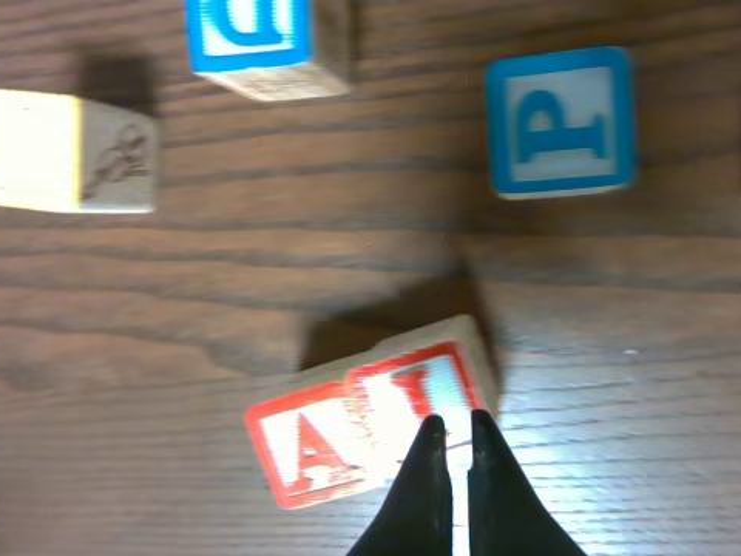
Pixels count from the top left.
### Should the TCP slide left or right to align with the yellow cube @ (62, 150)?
From what I can see, left.

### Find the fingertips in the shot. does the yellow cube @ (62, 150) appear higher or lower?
The yellow cube @ (62, 150) is higher in the shot.

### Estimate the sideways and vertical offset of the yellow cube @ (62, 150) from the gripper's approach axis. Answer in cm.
The gripper should go 9.9 cm left and 4.7 cm up.

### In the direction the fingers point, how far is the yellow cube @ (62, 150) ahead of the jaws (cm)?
Close to 5.7 cm.

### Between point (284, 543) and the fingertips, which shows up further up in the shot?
The fingertips are further up in the shot.

